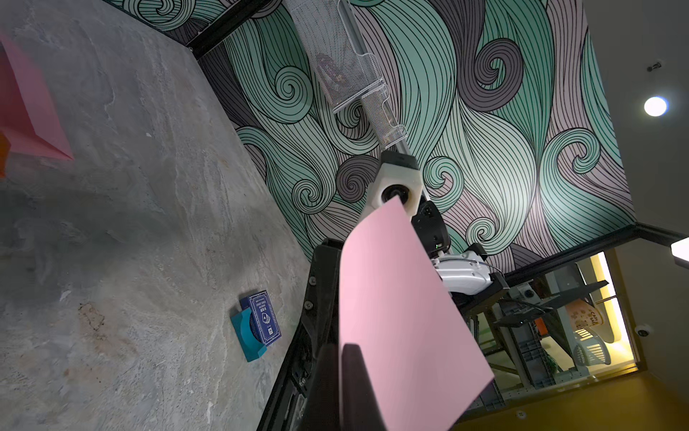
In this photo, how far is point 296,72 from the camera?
27.82 inches

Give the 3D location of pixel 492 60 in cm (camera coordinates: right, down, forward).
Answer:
(41.4, -40.3, 65.2)

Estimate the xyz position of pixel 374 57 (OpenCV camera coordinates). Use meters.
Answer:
(0.097, -0.425, 0.675)

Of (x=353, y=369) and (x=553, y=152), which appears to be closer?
(x=353, y=369)

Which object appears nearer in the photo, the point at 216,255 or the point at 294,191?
the point at 216,255

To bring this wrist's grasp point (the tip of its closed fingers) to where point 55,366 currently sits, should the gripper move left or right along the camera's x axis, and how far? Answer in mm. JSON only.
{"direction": "left", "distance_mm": 250}

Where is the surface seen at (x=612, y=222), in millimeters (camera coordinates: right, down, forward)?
(826, 7, 731)

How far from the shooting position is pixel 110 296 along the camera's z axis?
26.8 centimetres

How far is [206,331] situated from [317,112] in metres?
0.607

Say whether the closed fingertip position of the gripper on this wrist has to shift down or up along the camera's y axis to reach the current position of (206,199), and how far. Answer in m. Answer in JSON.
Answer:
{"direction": "up", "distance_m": 0.088}

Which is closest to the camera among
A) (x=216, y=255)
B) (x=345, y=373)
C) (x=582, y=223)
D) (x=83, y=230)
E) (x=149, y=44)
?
(x=345, y=373)

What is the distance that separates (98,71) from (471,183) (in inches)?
34.20

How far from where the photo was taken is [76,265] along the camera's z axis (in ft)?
0.829

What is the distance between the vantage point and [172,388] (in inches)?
11.19

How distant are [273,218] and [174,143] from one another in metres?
0.298

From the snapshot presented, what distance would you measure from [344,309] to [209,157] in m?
0.555

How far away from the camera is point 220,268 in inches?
17.01

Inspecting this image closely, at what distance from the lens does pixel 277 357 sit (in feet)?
1.532

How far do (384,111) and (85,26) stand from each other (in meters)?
0.578

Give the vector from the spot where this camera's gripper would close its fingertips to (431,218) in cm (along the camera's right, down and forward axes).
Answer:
(10.7, -5.2, 18.9)

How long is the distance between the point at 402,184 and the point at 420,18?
680 mm

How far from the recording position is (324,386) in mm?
71

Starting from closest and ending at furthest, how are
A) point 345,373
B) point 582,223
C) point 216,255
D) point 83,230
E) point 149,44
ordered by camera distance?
1. point 345,373
2. point 83,230
3. point 216,255
4. point 149,44
5. point 582,223

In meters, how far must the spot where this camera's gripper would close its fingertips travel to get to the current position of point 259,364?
0.397

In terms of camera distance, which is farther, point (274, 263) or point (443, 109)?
point (443, 109)

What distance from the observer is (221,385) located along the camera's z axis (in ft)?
1.121

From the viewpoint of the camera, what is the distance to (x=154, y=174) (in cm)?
38.9
